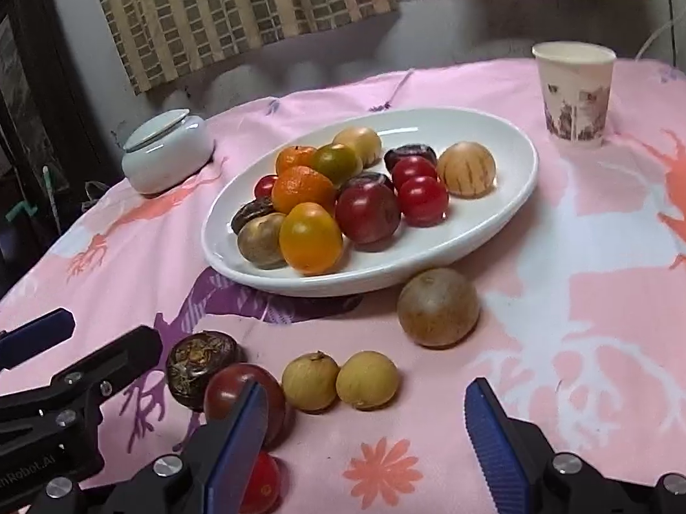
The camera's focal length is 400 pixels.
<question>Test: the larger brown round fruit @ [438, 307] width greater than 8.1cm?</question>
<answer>No</answer>
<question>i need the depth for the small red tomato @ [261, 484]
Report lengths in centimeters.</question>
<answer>13.9cm from the camera.</answer>
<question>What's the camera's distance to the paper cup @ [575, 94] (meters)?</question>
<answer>The camera is 0.255m from the paper cup @ [575, 94].</answer>
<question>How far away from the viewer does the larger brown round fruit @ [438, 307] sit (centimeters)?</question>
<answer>18.2cm.</answer>
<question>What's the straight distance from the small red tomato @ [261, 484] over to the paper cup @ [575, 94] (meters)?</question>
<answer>It comes to 0.327m.</answer>
